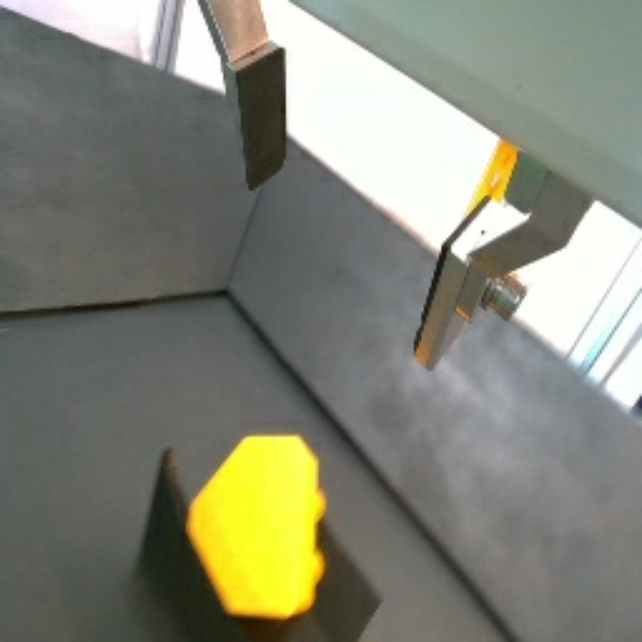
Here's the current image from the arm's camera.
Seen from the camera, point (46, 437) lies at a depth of 27.8 cm.
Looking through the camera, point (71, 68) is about 38.5 cm away.
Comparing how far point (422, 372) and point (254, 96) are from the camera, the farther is point (422, 372).
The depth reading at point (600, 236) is 45.8 cm.
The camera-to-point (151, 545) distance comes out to 23.6 cm.
